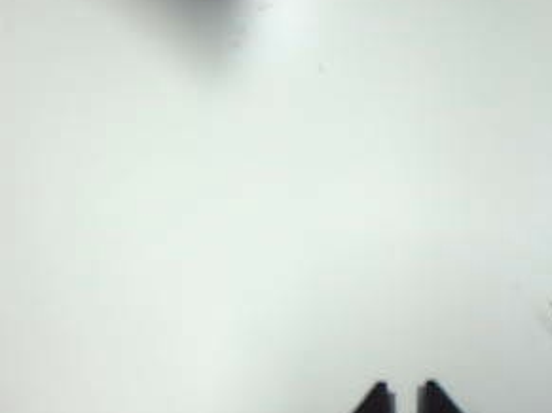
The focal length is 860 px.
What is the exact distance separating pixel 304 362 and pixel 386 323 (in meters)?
0.02

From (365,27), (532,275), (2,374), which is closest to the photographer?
(2,374)

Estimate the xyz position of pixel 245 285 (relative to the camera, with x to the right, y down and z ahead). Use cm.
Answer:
(-0.6, 1.6, 18.2)

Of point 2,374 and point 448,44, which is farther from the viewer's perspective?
point 448,44

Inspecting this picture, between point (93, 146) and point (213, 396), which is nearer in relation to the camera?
point (213, 396)

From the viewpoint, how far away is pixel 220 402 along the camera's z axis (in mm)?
165

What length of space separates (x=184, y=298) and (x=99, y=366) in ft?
0.07

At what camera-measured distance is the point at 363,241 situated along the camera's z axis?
0.19 metres

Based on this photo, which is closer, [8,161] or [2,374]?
[2,374]

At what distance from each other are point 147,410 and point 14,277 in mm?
39

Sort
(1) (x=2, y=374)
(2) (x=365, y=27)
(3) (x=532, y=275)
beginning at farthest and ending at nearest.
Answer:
(2) (x=365, y=27), (3) (x=532, y=275), (1) (x=2, y=374)

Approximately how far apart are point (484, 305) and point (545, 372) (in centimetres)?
1.9

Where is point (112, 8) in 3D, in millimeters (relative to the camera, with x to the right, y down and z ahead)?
(-42, -52, 234)

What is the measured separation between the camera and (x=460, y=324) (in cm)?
18.2

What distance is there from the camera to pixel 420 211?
0.20 m

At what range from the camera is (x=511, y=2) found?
0.26m

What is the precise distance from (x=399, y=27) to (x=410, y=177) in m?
0.06

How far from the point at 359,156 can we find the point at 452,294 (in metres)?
0.04

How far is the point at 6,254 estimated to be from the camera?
18.0 cm

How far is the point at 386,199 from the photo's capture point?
0.662ft

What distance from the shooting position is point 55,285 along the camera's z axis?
0.580 feet

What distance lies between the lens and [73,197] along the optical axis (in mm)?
191

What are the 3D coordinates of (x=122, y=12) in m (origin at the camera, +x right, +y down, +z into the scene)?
(-0.040, -0.051, 0.233)
